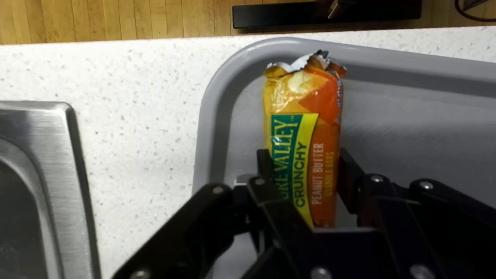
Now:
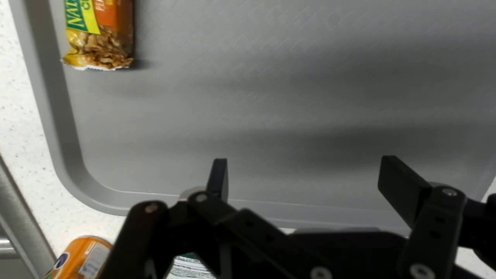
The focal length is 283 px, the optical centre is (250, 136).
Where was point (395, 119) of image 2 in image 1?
out of view
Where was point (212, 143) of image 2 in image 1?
out of view
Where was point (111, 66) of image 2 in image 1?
hidden
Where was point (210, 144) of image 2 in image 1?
out of view
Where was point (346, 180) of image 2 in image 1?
out of view
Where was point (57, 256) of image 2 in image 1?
out of view
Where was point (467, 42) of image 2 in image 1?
out of view
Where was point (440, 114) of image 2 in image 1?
out of view
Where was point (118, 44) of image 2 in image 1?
hidden
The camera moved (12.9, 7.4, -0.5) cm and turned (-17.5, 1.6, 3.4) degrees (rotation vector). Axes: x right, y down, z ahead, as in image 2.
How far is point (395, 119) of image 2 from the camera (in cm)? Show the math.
In image 1: out of view, so can't triangulate
Estimated depth ≈ 25.7 cm
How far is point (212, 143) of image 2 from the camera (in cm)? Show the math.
In image 1: out of view, so can't triangulate
Estimated depth ≈ 27.3 cm
